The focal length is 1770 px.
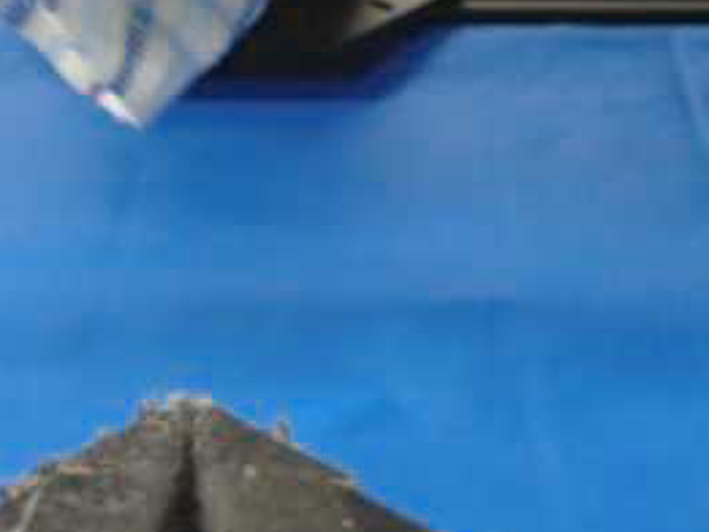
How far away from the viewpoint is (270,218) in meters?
0.650

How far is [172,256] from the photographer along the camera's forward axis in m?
0.625

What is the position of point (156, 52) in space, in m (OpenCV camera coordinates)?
(-0.074, -0.079, 0.661)

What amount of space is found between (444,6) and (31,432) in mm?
323

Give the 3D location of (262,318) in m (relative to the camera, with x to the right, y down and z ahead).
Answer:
(-0.031, 0.018, 0.597)

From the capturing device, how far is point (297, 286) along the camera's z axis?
2.016 feet

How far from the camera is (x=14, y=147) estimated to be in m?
0.681

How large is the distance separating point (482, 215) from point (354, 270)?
6.2 centimetres

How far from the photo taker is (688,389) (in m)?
0.583

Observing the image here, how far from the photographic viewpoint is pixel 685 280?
2.084ft

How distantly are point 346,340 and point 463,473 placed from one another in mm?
74

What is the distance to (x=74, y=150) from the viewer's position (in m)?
0.682

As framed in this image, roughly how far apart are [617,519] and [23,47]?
35.4 centimetres

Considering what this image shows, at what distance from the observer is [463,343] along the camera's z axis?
0.594 m

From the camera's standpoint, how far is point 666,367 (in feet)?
1.944

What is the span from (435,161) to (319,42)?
80 mm

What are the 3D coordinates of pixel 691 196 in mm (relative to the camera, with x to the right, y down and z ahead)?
(127, -26, 683)

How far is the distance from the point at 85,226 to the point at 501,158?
16.7cm
